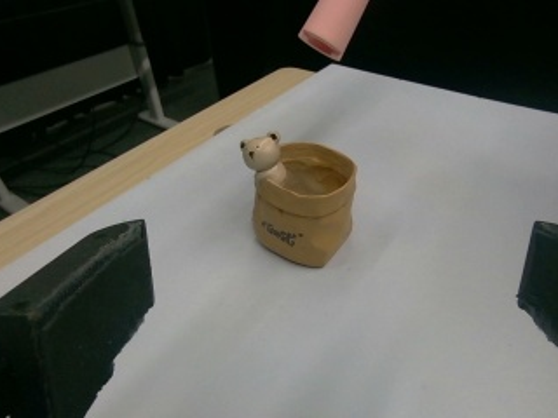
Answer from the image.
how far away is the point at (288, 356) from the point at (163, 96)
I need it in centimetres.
223.5 cm
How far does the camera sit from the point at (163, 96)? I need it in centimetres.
224.8 cm
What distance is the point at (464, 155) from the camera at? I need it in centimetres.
43.6 cm
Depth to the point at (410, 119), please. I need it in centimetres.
50.8 cm
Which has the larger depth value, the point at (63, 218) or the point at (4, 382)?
the point at (63, 218)
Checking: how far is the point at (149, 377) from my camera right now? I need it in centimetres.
25.3 cm
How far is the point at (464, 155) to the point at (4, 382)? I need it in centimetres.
46.9 cm
